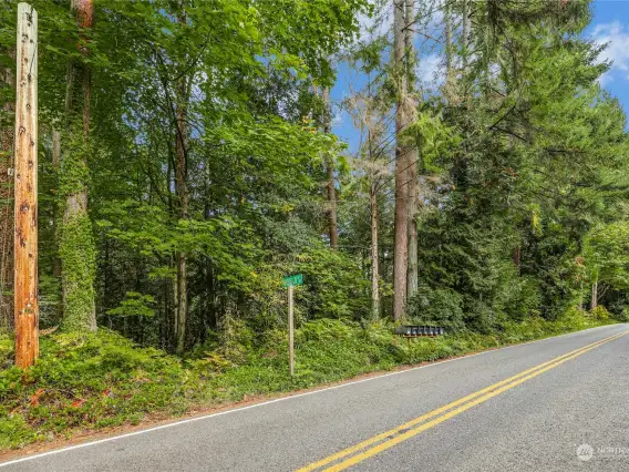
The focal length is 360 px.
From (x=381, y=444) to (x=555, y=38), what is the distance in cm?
1447

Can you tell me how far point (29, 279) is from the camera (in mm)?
5348

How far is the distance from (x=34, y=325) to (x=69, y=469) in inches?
109

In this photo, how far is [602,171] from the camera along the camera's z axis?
1750cm

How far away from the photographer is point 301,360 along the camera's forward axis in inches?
337

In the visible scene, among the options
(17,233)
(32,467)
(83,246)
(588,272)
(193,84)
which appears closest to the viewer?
(32,467)

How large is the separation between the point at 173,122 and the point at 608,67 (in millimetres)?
25223

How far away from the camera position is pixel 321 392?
6698 millimetres

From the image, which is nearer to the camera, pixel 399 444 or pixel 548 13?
pixel 399 444

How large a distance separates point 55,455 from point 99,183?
8412mm

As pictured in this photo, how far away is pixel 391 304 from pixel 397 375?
7167mm

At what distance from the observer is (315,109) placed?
14952 millimetres

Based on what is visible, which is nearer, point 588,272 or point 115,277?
point 115,277

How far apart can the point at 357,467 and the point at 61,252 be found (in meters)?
6.47

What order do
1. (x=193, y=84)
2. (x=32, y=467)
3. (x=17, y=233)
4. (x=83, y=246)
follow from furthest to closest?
1. (x=193, y=84)
2. (x=83, y=246)
3. (x=17, y=233)
4. (x=32, y=467)

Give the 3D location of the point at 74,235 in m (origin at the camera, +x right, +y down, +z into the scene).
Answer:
(-4.62, -0.01, 6.71)

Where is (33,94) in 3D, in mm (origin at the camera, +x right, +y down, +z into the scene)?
(-4526, -2275, 5595)

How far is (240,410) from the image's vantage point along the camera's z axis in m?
5.61

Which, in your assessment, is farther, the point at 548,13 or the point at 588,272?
the point at 588,272

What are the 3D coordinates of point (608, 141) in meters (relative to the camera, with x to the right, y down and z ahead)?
(18.62, -6.00, 23.06)

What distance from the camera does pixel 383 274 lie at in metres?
20.0

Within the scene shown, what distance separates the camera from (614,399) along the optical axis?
5.56 metres

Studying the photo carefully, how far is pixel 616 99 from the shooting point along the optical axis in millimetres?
30492
